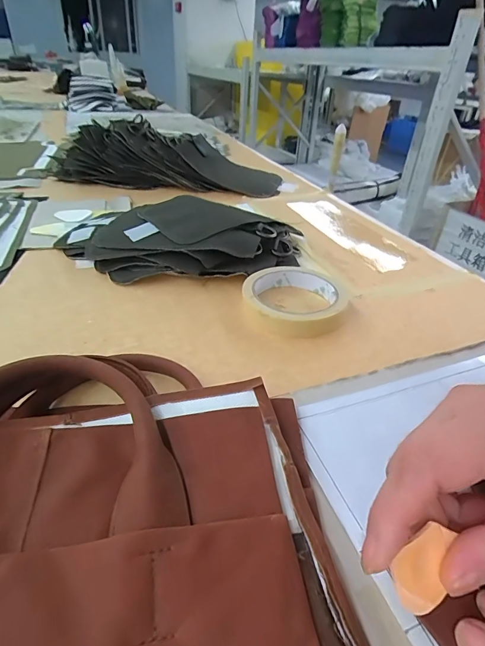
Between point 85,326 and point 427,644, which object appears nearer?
point 427,644

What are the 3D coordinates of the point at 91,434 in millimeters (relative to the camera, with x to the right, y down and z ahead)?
(-83, 61, 211)

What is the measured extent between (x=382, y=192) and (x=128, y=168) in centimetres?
230.8

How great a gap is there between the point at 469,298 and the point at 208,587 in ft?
1.21

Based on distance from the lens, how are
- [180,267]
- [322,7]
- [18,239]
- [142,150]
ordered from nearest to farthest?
1. [180,267]
2. [18,239]
3. [142,150]
4. [322,7]

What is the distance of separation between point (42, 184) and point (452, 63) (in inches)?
63.66

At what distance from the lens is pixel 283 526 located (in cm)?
17.6

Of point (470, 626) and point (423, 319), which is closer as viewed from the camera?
point (470, 626)

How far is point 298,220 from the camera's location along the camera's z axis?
1.852 ft

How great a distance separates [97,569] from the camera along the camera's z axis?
0.507ft

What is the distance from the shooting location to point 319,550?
0.570ft

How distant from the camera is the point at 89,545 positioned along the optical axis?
0.16m

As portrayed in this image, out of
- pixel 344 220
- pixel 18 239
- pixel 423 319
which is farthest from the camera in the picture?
pixel 344 220

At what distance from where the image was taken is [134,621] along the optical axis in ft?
0.47

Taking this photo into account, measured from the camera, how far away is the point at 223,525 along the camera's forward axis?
0.17 metres

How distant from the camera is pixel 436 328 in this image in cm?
35.2

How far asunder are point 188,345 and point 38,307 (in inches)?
5.89

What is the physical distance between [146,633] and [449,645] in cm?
12.2

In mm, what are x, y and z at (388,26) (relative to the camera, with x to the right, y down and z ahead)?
(672, -1364, 1770)

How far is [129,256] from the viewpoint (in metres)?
0.41

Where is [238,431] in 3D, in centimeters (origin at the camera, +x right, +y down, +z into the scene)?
(-0.2, 6.1, 21.5)

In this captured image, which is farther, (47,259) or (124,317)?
(47,259)

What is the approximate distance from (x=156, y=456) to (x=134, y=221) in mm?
341
